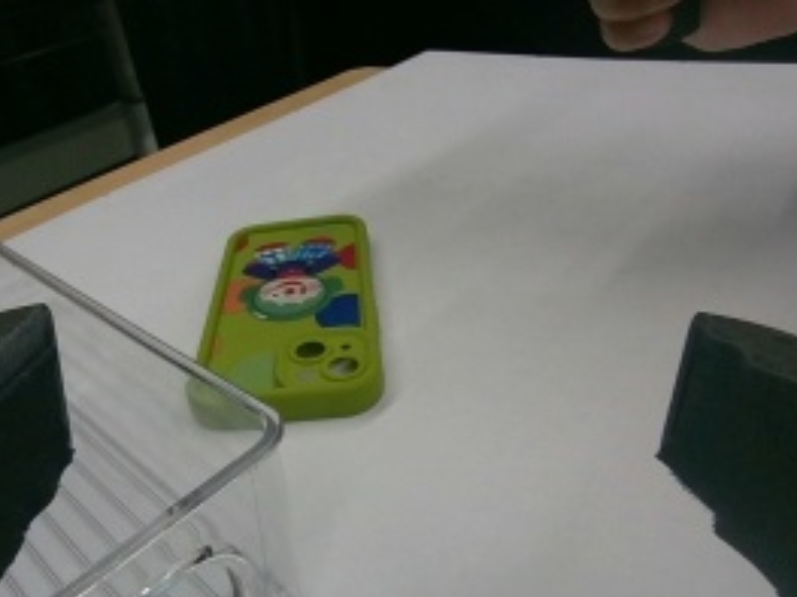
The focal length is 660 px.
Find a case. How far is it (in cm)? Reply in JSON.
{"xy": [168, 537], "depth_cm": 12.3}
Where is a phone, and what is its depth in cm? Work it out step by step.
Position in the image: (292, 325)
Edges: (204, 330), (373, 312)
Size in pixels = sqrt((373 - 204)^2 + (330 - 312)^2) = 170 px
Physical size: about 7.4 cm
Distance = focal length * physical size / size in pixels = 660 * 7.4 / 170 = 28.7 cm
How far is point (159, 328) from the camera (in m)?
0.319
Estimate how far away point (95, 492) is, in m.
0.234
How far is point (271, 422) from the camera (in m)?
0.139
